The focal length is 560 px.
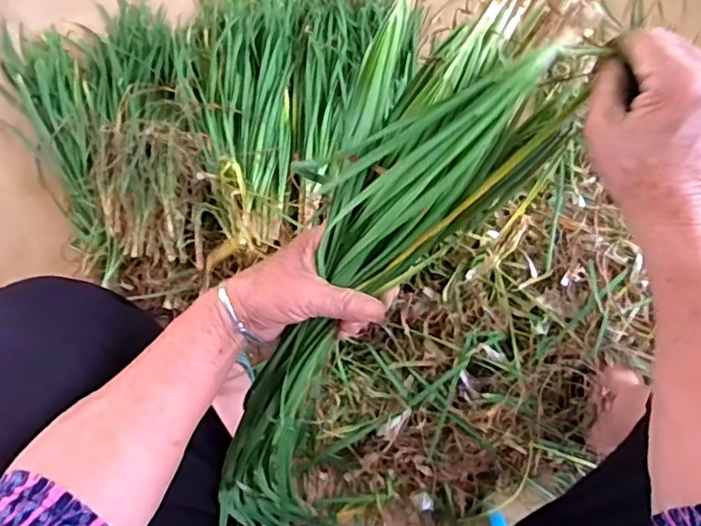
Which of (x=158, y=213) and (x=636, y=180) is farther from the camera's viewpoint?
(x=158, y=213)

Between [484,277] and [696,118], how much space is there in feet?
1.693

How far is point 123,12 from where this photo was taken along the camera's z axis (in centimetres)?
111.1

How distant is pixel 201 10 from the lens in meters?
1.040

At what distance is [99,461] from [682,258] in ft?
1.211

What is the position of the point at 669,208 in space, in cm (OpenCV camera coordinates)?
(17.6, -3.0, 29.8)

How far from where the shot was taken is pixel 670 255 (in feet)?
0.986

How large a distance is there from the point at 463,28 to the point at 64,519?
1.285 feet

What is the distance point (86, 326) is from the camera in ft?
1.500

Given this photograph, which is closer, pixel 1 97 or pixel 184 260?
pixel 184 260

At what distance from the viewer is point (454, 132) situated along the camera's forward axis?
1.144 feet

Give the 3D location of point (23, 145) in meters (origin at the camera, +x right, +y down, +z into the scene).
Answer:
(-0.584, -0.213, 1.032)

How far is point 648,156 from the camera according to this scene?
0.976ft

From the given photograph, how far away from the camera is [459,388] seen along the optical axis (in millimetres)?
791

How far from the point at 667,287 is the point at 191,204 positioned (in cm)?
66.8

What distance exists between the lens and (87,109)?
3.228ft

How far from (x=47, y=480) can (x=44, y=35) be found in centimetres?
101.1

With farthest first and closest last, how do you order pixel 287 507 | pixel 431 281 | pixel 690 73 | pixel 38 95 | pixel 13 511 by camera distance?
pixel 38 95 → pixel 431 281 → pixel 287 507 → pixel 13 511 → pixel 690 73

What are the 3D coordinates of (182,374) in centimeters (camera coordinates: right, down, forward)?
(-11.5, 7.6, 40.3)

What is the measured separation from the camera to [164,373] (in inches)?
15.75

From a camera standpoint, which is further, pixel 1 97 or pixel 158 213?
pixel 1 97

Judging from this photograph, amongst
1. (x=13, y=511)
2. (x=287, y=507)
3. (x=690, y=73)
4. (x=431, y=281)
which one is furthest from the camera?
(x=431, y=281)

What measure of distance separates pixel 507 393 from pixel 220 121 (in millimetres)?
576
